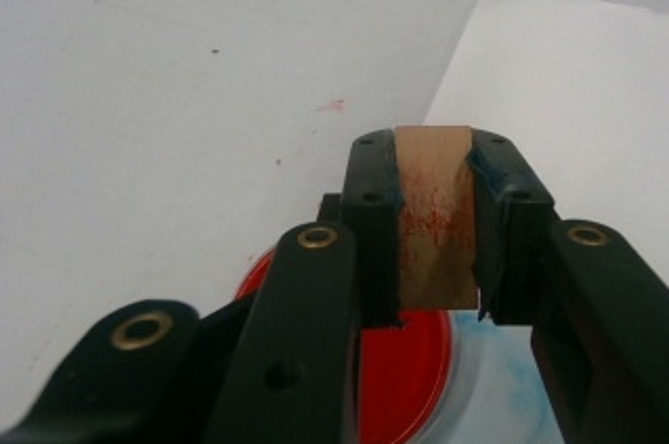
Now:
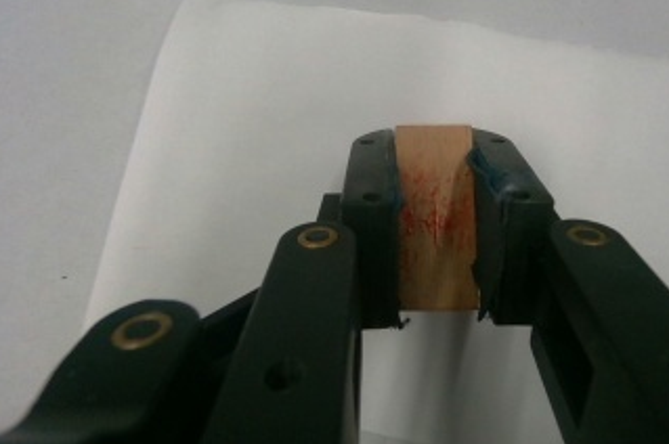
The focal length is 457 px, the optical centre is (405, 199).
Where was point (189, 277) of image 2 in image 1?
hidden
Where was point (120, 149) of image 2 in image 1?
[432, 73]
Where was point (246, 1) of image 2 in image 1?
out of view
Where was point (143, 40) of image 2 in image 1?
[453, 13]
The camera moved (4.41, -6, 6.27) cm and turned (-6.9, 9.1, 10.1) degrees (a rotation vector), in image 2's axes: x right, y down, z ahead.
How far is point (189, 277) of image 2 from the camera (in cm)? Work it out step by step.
Match in image 1: hidden, so can't triangulate
Depth by eye: about 11.0 cm
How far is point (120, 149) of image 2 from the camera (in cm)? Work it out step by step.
Match in image 1: (432, 73)
Lens distortion: small
With the camera's turn undone = (432, 73) rotated by (6.9, -9.1, -10.1) degrees = (330, 14)
Shift in x = 330 - 120 = 210 px
Pixels from centre = 330 - 405 = -75 px
Depth = (focal length * move right - pixels from centre * move ahead) / shift = (457 * 4.41 - (-75) * 6.27) / 210 = (2015.37 - (-470.25)) / 210 = 2485.62 / 210 = 11.8 cm
